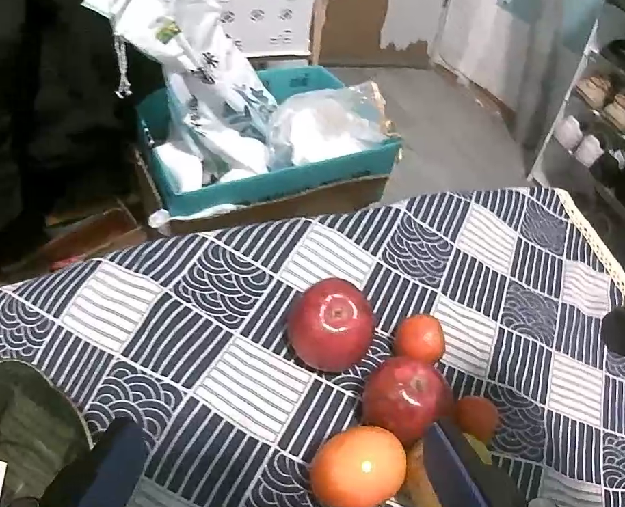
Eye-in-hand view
Along the optical axis, the surface at [462, 163] is offset behind the surface at [565, 345] by 90.6 cm.
Along the optical axis, the surface at [296, 278] is offset behind the surface at [182, 367] by 9.6 cm.
Along the optical axis, the surface at [161, 84] is offset behind the surface at [356, 497] by 39.1 cm.
The surface at [195, 294] sits 36.0 cm from the camera.
The surface at [195, 294] lies at a distance from the surface at [565, 345] of about 39.3 cm.
